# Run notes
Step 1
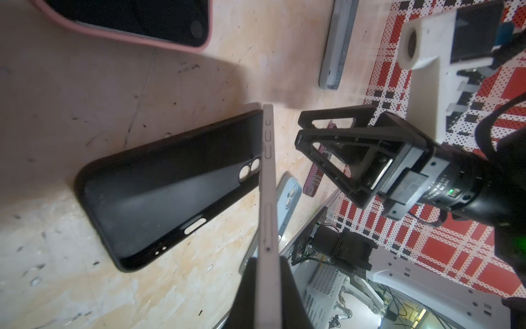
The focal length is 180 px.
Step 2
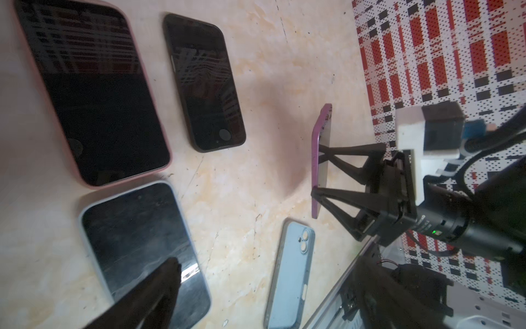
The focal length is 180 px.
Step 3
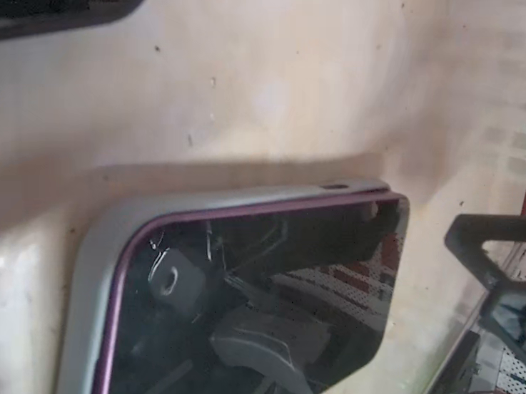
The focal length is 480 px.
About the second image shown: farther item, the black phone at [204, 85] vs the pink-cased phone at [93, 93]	black phone
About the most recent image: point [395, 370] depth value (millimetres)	319
